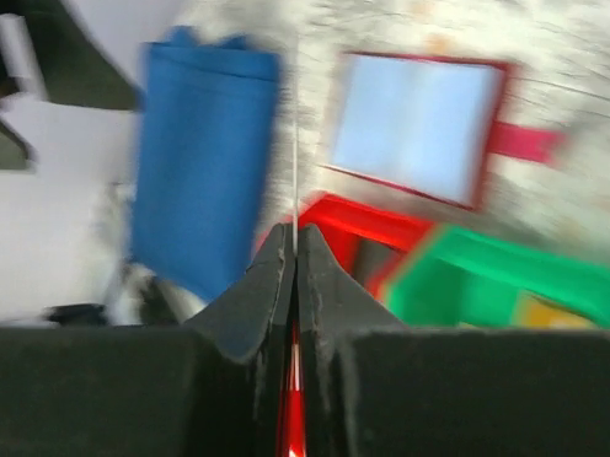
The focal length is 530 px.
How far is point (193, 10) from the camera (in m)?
0.684
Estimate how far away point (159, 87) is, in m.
0.659
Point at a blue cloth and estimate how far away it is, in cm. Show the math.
Location: (213, 82)
Opposite edges: (194, 294), (213, 45)
Apparent span = √((213 - 194)² + (294 - 45)²) = 250 px
Physical span ≈ 26.6 cm
Depth = focal length × physical span / apparent span = 530 × 26.6 / 250 = 56.4 cm
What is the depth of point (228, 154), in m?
0.538
